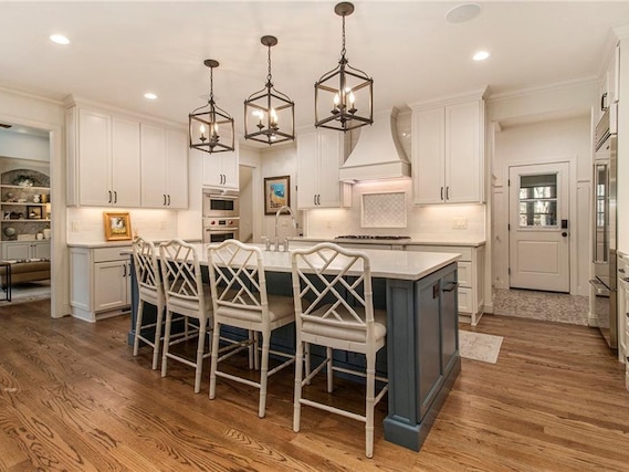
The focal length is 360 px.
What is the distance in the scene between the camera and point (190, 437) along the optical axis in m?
1.89

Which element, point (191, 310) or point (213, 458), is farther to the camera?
point (191, 310)

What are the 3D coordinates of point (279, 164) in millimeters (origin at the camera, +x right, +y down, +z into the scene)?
(-663, -1335, 6697)

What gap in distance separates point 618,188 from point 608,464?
6.79 feet

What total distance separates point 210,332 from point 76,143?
114 inches

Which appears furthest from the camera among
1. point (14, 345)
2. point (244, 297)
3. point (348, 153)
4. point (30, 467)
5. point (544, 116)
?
point (348, 153)

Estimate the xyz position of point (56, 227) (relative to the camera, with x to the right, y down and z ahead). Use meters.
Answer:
(-3.09, -0.11, 4.24)

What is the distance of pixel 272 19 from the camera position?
2624 mm

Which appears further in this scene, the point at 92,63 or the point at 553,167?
the point at 553,167

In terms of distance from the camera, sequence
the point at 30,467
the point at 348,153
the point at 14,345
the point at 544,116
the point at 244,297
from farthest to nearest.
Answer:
the point at 348,153 → the point at 544,116 → the point at 14,345 → the point at 244,297 → the point at 30,467

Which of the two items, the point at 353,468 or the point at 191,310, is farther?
the point at 191,310

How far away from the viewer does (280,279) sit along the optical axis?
2.72m

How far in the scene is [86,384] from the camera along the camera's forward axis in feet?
8.12

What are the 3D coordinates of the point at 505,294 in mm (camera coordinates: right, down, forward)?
(2887, 887, 5563)

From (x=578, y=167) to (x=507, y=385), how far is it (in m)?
4.32

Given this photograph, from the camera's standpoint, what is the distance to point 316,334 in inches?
76.0

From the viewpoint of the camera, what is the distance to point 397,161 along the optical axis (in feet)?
14.9

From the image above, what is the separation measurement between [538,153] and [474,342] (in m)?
3.71

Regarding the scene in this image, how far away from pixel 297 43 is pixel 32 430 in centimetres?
317

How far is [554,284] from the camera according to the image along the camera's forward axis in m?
5.66

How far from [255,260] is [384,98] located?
297 cm

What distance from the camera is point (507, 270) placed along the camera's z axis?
19.6 feet

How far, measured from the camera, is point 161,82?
3.76 m
